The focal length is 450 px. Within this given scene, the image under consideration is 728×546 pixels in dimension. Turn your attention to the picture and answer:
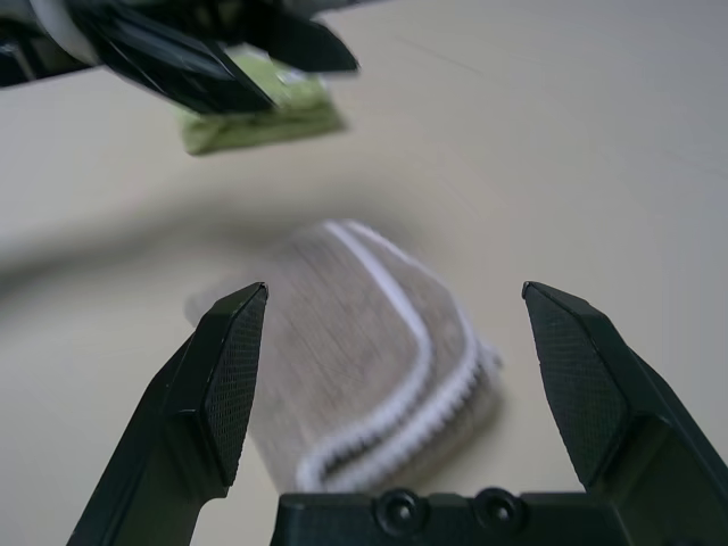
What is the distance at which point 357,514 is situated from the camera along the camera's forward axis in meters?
0.06

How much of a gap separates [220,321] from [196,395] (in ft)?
0.08

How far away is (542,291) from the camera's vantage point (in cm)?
11.7

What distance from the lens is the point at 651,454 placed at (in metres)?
0.08

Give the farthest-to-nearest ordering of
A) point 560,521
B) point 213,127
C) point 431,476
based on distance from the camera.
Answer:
point 213,127 > point 431,476 > point 560,521

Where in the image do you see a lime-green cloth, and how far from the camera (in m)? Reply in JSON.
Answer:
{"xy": [264, 131], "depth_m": 0.437}

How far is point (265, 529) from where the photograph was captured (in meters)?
0.25

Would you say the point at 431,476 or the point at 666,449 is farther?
the point at 431,476

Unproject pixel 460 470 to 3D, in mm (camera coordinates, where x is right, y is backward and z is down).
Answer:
(59, -257, 115)

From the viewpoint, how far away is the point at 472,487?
0.828ft

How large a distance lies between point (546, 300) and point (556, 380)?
20 millimetres

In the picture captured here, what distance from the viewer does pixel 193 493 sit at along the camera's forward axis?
0.09 meters

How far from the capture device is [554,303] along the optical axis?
0.361ft

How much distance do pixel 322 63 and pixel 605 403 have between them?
0.795ft

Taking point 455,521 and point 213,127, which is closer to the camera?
point 455,521

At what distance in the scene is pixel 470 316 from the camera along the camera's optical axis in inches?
12.39

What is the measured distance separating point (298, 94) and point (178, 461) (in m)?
0.40

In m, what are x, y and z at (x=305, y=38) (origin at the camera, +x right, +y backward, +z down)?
(-0.030, -0.258, -0.136)
